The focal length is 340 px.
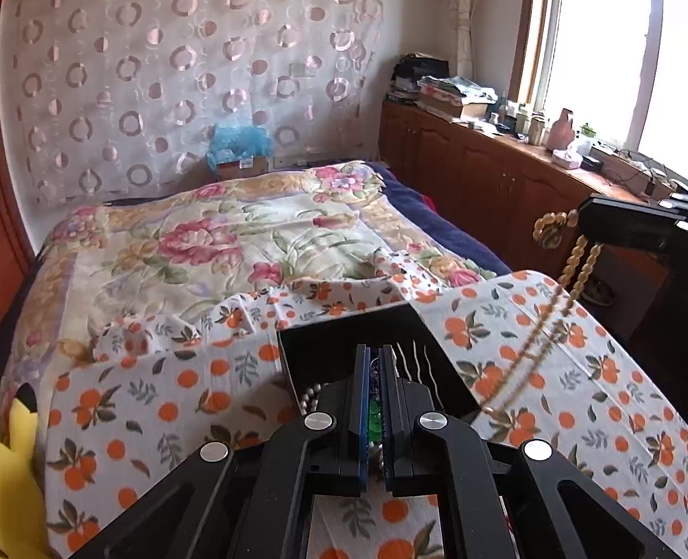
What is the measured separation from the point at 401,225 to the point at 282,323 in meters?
0.588

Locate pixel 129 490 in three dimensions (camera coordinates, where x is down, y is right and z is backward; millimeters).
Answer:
(175, -183, -194)

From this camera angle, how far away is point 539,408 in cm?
27.9

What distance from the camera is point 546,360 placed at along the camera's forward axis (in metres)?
0.326

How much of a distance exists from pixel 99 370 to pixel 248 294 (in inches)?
19.52

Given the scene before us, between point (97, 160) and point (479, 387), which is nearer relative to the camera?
point (479, 387)

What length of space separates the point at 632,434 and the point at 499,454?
35.1 cm

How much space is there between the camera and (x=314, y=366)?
29.9 centimetres

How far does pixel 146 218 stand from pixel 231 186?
0.366 m

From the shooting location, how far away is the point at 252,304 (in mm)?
750

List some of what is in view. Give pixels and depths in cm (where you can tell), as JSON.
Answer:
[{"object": "gold bead necklace", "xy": [533, 337]}, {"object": "black box", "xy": [353, 332], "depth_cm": 30.0}]

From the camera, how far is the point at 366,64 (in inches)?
70.33

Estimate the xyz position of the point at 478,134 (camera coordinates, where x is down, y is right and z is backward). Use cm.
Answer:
(-70.6, 64.4, -142.2)

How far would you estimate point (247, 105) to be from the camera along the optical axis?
171.8 centimetres

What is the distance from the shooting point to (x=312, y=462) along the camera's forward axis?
7.2 cm

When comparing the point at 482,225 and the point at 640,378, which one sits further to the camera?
the point at 482,225

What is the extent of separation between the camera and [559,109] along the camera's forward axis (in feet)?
4.698

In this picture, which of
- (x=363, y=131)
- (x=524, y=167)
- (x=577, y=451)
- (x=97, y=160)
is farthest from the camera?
(x=363, y=131)
